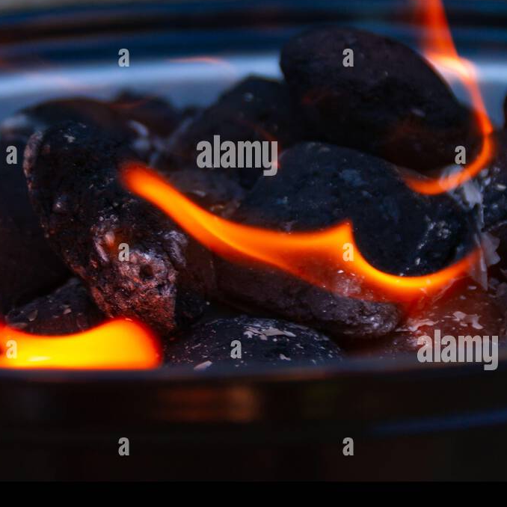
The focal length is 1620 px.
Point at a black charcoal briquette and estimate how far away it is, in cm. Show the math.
Position in the image: (114, 229)
Opposite edges: (36, 134), (188, 324)
Span in the image = √((188 - 36)² + (324 - 134)²) = 243 px
Physical span ≈ 5.5 cm
Depth = focal length × physical span / span in the image = 1620 × 5.5 / 243 = 36.7 cm
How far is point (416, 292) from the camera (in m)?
0.376
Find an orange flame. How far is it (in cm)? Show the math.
Position in the image: (291, 246)
Opposite edges: (127, 188), (445, 283)
Span in the image = √((445 - 127)² + (283 - 188)²) = 332 px
Physical span ≈ 7.7 cm
Depth = focal length × physical span / span in the image = 1620 × 7.7 / 332 = 37.6 cm
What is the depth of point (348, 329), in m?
0.370
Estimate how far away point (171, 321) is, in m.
0.365
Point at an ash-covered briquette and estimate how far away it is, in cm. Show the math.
Position in the image: (375, 230)
Opposite edges: (217, 265), (461, 209)
Span in the image = √((461 - 217)² + (265 - 209)²) = 250 px
Physical span ≈ 5.9 cm
Depth = focal length × physical span / span in the image = 1620 × 5.9 / 250 = 38.2 cm
